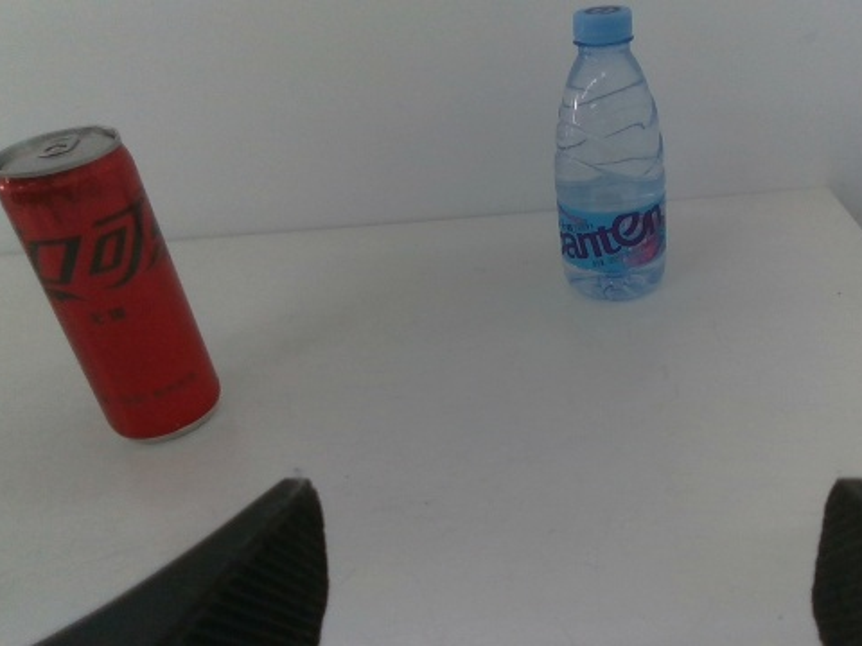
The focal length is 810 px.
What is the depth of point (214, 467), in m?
0.396
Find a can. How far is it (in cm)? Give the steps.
Location: (114, 286)
Edges: (44, 135), (187, 431)
Size in pixels = sqrt((187 - 44)^2 + (431 - 135)^2) = 329 px
Real size ≈ 15.4 cm
Depth = focal length * real size / size in pixels = 810 * 15.4 / 329 = 37.9 cm
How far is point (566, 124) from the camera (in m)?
0.455
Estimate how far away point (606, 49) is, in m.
0.430
